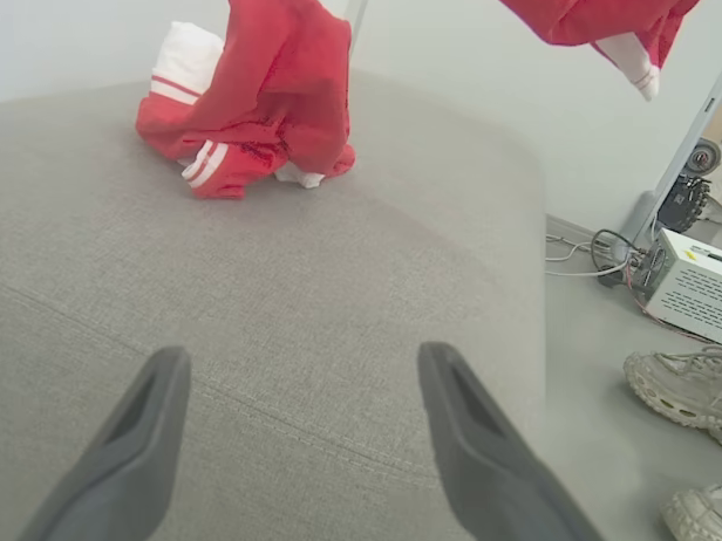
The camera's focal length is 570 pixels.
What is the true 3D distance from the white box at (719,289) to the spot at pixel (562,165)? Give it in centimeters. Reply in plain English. Between the white box at (719,289) and the spot at pixel (562,165), the distance is 51.0 centimetres.
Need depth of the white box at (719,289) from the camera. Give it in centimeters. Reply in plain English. In this image, the depth of the white box at (719,289) is roughly 135.5 centimetres.
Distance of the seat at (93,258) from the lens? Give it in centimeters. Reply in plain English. The camera depth at the seat at (93,258) is 32.7 centimetres.
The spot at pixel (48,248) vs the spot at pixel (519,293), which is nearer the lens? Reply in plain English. Of the spot at pixel (48,248) and the spot at pixel (519,293), the one in front from the camera's view is the spot at pixel (48,248).
